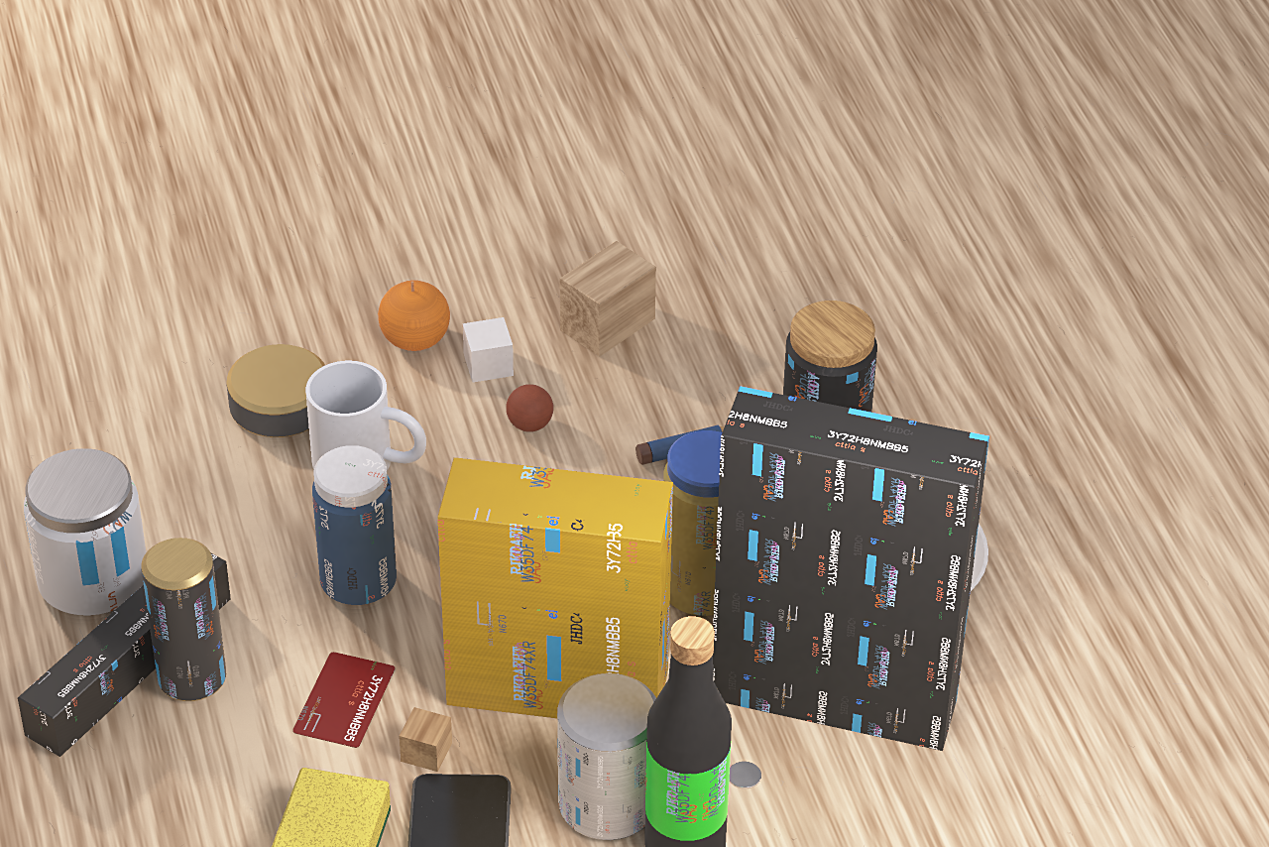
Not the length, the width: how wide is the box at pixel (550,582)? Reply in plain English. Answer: The width of the box at pixel (550,582) is 17 centimetres.
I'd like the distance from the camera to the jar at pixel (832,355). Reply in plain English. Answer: Along the camera's viewing axis, the jar at pixel (832,355) is 253 centimetres out.
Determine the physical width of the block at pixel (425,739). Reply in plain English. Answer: Edge to edge, the block at pixel (425,739) spans 4 centimetres.
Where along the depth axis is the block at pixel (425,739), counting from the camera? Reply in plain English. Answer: From the lens, the block at pixel (425,739) is about 235 centimetres away.
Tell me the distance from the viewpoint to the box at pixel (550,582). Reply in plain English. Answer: The distance from the camera to the box at pixel (550,582) is 230 centimetres.
